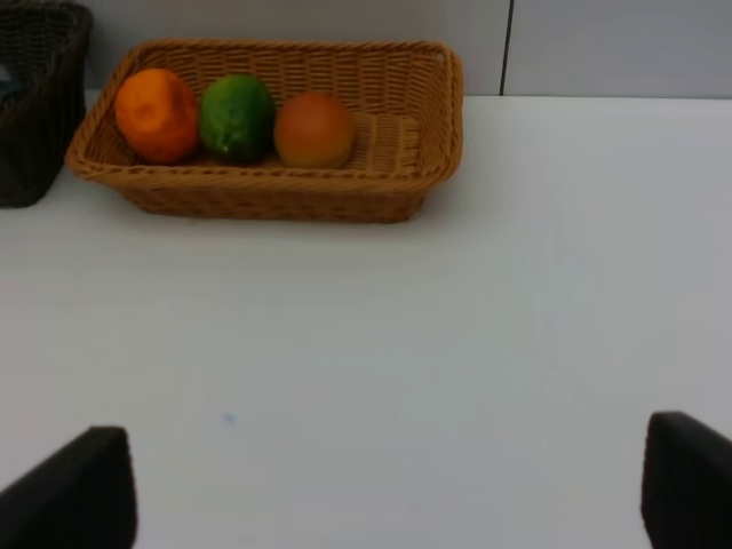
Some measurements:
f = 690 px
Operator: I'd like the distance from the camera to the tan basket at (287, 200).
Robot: Approx. 52.1 cm
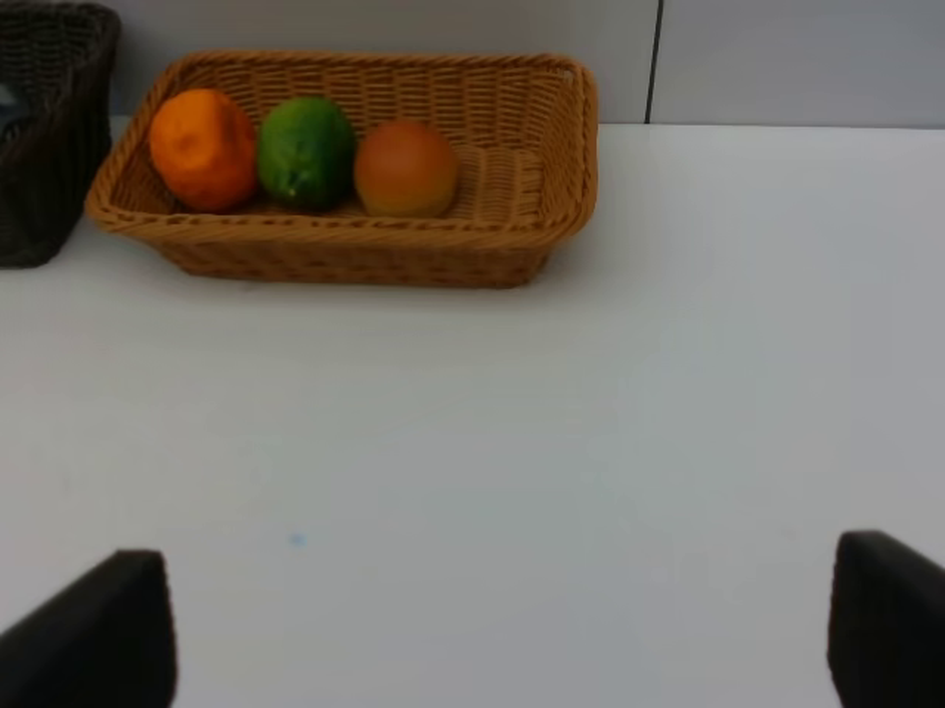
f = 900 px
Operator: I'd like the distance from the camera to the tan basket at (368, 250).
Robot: Approx. 51.2 cm
